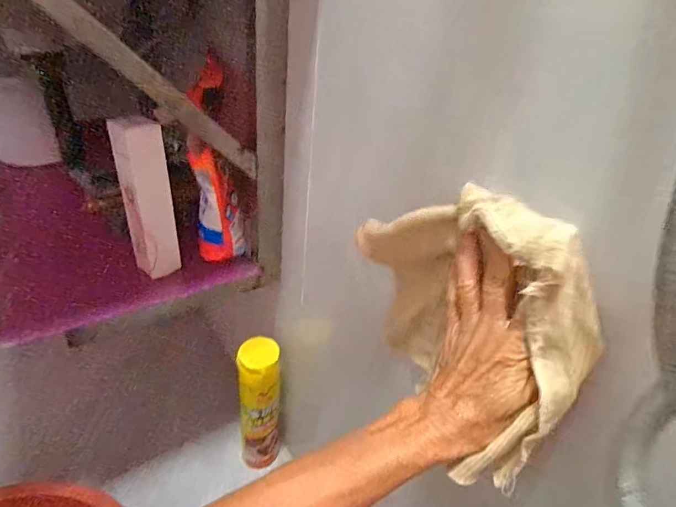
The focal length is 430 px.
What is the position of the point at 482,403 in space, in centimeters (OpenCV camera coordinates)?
(9.0, 9.4, 27.3)

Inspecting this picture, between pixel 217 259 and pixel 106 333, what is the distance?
23.3 centimetres

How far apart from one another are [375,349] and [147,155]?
0.336 meters

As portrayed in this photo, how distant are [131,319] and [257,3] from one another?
1.664 feet

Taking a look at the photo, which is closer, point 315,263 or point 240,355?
point 315,263

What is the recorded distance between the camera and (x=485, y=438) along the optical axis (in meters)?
0.273

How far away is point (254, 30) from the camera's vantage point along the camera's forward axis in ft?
1.494

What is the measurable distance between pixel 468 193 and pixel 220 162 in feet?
1.098

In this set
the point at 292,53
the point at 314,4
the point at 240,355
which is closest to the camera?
the point at 314,4

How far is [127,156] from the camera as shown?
46.0cm

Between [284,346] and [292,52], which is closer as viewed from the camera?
[292,52]

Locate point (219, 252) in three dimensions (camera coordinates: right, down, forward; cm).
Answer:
(-16.0, -0.2, 58.3)

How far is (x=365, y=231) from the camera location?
1.115 ft

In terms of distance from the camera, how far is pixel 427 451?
272mm

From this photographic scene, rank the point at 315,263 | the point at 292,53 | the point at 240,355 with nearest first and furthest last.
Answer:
the point at 292,53, the point at 315,263, the point at 240,355

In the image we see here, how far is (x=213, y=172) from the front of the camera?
1.727 ft

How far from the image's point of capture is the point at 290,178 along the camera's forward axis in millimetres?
545

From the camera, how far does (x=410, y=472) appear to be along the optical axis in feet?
0.884

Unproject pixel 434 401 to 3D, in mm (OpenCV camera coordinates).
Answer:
(64, 98, 287)

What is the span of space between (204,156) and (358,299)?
0.813 ft

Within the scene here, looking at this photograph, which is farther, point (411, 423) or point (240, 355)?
point (240, 355)

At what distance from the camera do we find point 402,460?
0.883 feet

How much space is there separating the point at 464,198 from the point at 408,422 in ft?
0.505
